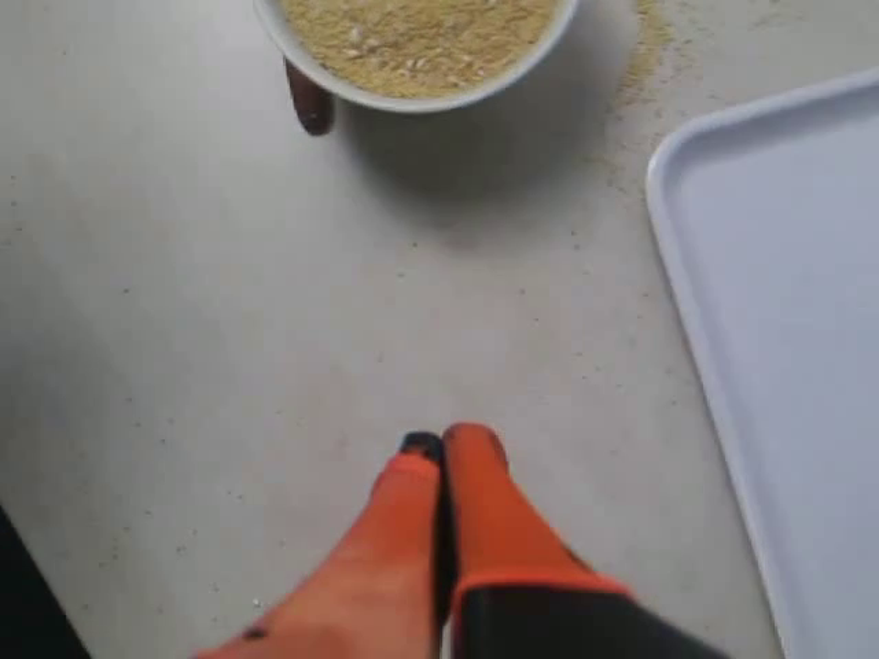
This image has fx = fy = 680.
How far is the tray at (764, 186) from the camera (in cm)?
26.7
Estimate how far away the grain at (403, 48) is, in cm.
25.2
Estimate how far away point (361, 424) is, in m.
0.286
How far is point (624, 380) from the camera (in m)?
0.279
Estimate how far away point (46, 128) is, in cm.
31.2
